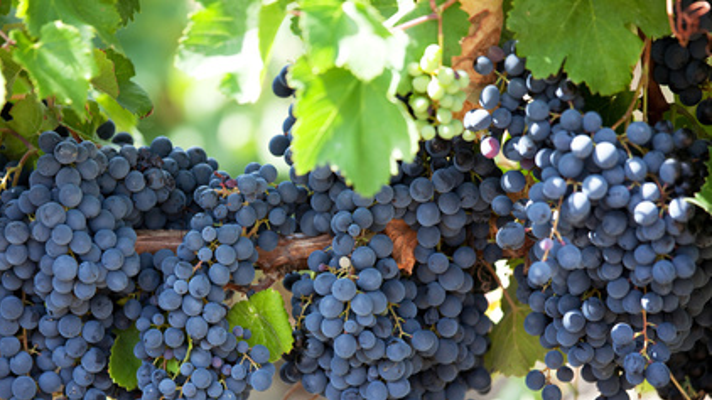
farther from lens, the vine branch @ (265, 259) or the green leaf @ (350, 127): The vine branch
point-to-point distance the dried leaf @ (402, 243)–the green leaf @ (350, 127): 0.106 m
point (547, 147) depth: 0.648 m
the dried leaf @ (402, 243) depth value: 0.701 m
